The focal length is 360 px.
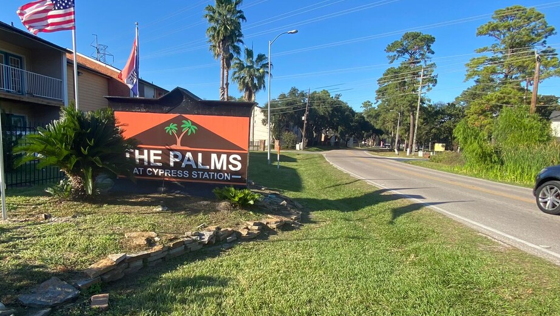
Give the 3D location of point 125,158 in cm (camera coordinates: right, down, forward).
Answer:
(-315, 1, 712)

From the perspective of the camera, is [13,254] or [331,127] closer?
[13,254]

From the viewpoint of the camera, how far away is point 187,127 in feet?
27.2

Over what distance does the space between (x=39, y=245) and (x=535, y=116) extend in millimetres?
26997

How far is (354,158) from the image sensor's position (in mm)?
37384

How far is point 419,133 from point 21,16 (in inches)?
2938

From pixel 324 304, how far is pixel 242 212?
3.87 meters

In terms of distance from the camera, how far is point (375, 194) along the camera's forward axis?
1192cm

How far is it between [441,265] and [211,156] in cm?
520

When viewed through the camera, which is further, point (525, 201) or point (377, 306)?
point (525, 201)

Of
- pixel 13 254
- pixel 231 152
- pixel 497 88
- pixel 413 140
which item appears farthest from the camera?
pixel 413 140

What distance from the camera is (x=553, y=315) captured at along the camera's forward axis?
3.61 metres

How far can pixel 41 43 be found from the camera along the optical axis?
16.0m

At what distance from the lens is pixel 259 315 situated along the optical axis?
316 centimetres

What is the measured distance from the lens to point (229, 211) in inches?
282

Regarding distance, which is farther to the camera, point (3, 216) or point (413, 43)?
point (413, 43)

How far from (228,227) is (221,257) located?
1144 mm

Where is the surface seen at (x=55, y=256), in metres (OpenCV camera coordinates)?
(-2.65, 1.16, 3.96)

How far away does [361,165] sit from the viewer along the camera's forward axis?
86.8ft

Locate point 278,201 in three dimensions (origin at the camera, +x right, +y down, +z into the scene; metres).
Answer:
(-0.06, 1.05, 8.81)

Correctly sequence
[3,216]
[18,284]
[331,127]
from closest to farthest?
[18,284]
[3,216]
[331,127]

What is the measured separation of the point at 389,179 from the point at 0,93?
1702 cm

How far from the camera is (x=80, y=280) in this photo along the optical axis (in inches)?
135
